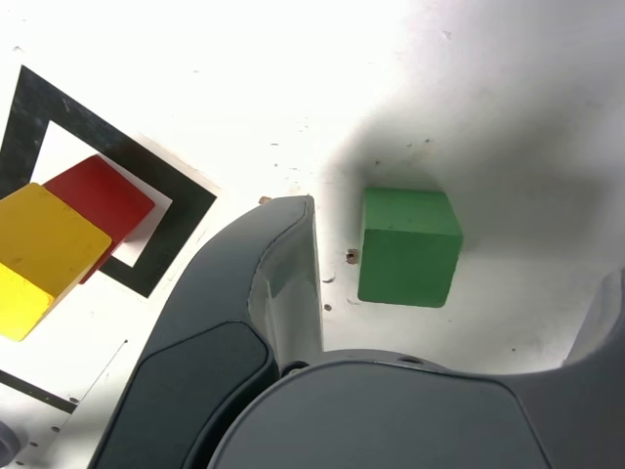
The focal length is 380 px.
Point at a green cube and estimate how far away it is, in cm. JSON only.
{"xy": [408, 246], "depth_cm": 15.8}
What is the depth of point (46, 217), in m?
0.156
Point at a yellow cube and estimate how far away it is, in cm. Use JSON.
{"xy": [44, 250], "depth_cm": 14.8}
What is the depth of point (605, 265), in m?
0.196
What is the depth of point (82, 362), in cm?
29.8
